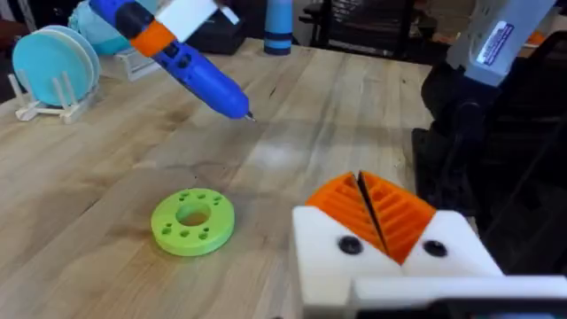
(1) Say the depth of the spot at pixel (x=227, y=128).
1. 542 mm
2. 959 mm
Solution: 1.
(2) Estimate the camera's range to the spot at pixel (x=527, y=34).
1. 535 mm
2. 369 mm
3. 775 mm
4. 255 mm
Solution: 2.
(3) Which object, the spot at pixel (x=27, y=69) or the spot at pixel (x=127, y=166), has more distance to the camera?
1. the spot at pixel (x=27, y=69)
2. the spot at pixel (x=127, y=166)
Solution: 1.
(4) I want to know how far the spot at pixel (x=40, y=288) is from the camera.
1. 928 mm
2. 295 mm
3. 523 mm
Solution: 2.
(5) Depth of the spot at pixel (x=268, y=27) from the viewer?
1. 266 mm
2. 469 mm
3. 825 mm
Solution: 3.
